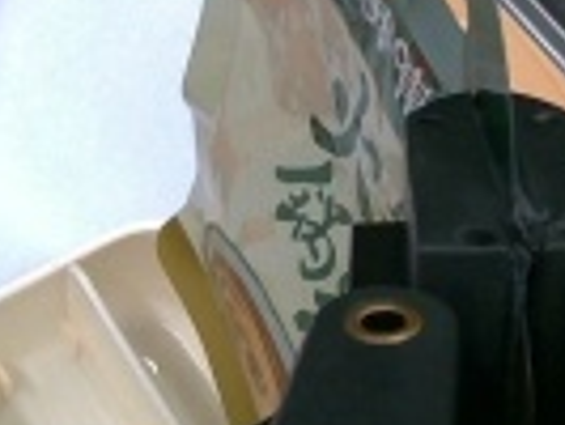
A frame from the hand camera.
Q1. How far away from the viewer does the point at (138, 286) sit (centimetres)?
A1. 27.5

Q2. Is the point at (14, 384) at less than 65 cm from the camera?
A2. Yes

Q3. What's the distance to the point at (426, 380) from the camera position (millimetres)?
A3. 66

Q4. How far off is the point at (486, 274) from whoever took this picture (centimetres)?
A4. 7.8

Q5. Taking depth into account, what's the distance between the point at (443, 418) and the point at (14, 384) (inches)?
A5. 9.2

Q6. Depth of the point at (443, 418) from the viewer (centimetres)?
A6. 6.2

